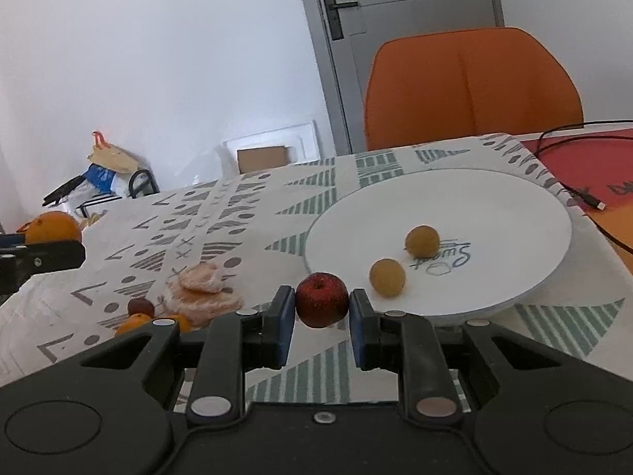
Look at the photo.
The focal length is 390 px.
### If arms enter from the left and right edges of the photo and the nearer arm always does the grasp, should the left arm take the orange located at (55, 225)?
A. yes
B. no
A.

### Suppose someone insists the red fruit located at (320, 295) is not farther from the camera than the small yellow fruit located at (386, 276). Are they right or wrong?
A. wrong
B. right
B.

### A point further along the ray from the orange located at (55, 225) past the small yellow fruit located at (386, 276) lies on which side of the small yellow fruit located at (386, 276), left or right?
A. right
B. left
A.

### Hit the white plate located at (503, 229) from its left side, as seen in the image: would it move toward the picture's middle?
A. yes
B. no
B.

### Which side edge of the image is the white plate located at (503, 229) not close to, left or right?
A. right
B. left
B.

